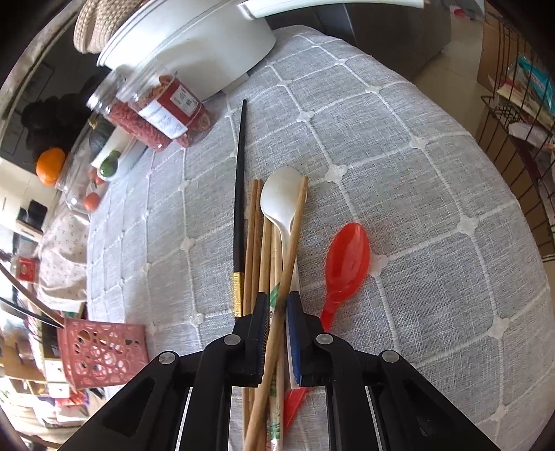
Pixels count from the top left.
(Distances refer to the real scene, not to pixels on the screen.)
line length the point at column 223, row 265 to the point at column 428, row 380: 0.171 m.
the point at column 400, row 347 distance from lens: 0.100 m.
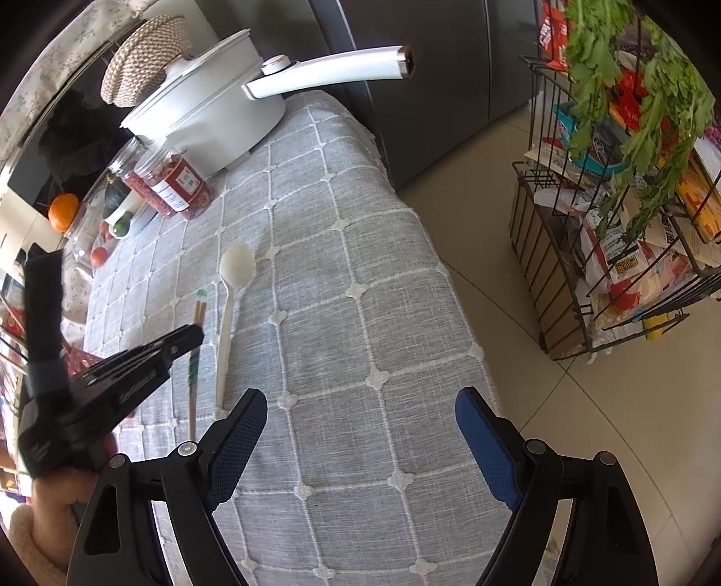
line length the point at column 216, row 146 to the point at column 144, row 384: 0.330 m.
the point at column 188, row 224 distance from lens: 0.320 m.
